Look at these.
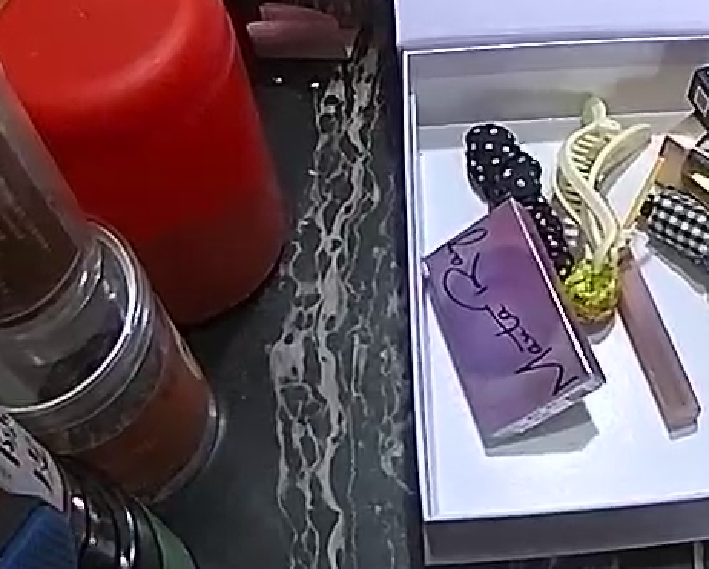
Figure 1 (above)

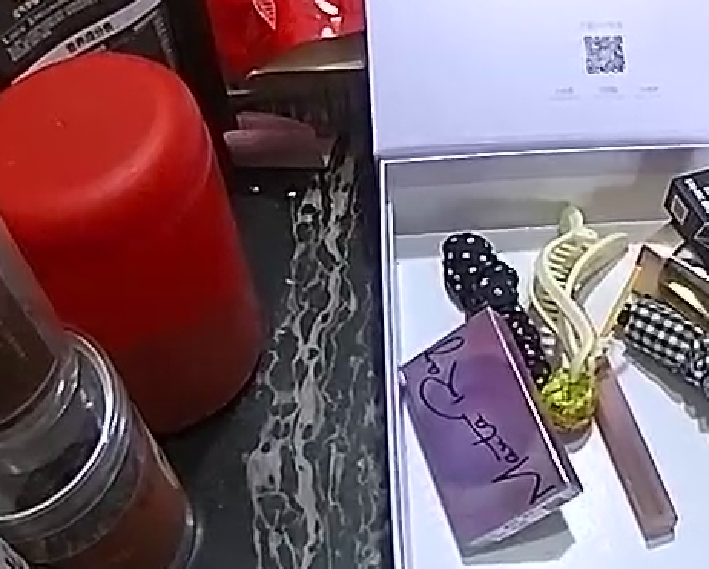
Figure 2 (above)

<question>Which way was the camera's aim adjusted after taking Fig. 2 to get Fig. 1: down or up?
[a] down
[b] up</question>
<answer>a</answer>
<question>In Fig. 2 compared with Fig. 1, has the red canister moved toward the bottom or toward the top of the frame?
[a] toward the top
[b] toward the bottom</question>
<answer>b</answer>
